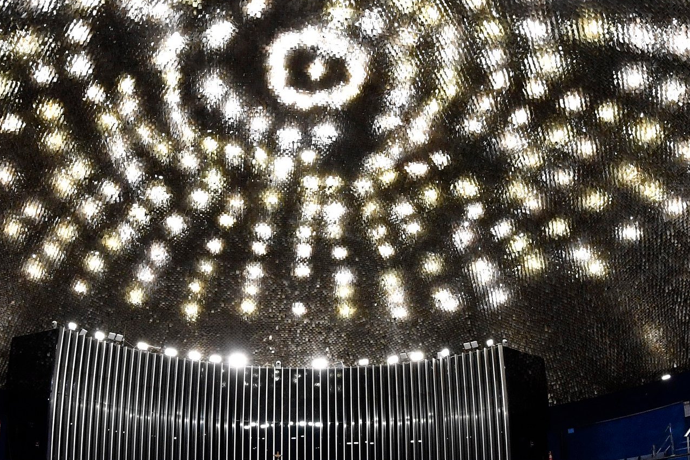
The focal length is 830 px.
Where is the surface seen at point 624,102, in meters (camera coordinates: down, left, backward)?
(-2.64, -5.80, -17.50)

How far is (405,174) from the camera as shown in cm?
2190

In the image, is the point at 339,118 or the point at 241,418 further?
the point at 241,418

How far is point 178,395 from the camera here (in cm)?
2546

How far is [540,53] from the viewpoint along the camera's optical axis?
17.3 meters

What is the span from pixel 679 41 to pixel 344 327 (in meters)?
14.7

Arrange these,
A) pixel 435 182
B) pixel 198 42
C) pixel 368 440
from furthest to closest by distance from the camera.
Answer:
1. pixel 368 440
2. pixel 435 182
3. pixel 198 42

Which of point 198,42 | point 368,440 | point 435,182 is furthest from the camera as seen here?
point 368,440

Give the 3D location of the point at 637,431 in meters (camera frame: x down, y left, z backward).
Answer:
(5.89, -8.53, -24.08)

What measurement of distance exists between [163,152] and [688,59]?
11960mm

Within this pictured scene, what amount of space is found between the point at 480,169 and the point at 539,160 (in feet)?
5.20

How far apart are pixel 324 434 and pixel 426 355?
4.15 metres

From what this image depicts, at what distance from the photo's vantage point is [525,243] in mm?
22314

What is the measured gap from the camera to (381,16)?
17.8 metres

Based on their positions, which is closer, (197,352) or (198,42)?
(198,42)

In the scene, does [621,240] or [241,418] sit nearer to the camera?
[621,240]

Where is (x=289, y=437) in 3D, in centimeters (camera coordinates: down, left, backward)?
(660, 178, -2600)

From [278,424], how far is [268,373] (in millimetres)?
1681

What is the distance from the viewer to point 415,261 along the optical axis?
24500mm

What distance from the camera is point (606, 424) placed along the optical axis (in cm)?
2528

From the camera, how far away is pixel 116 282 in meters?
23.7

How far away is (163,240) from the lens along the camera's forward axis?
23.2 meters

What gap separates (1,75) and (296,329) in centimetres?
1345
